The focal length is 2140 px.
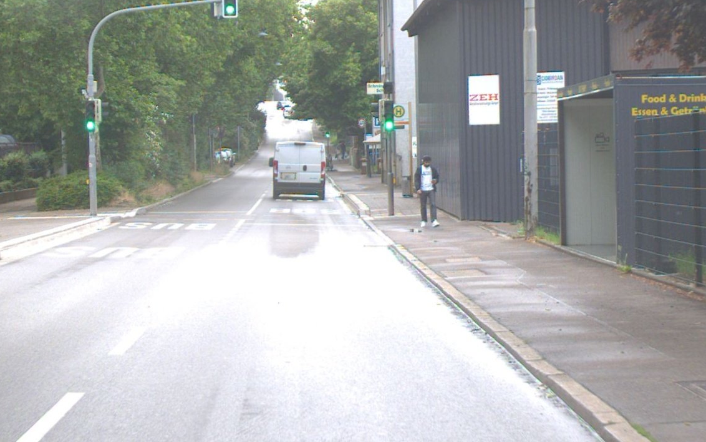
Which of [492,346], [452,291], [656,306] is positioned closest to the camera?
[492,346]

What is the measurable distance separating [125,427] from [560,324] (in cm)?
745

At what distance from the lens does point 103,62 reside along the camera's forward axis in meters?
67.3

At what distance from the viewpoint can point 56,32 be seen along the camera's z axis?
63685 mm

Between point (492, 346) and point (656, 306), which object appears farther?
point (656, 306)

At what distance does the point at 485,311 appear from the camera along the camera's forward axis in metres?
22.0

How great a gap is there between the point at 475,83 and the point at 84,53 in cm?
1643

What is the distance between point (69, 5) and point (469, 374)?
5186cm

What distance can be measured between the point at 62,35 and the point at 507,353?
1950 inches

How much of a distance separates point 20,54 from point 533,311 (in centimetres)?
4545

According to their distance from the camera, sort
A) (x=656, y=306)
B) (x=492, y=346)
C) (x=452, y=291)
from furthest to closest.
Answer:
(x=452, y=291), (x=656, y=306), (x=492, y=346)

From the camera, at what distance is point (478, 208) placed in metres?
54.8

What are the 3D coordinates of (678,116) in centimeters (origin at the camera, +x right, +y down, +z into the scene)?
(384, -123, 2528)

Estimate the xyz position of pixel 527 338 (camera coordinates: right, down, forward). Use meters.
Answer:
(1.52, 1.01, 18.65)

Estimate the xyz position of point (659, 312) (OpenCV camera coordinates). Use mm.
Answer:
(2912, 864, 20375)

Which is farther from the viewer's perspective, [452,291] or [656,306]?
[452,291]

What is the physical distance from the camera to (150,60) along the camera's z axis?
7506 centimetres

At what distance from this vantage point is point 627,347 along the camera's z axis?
17.1 m

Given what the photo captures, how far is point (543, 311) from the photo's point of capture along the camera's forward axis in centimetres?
2103

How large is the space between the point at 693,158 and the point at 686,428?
1265cm

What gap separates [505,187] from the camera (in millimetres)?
53276

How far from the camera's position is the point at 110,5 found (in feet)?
217
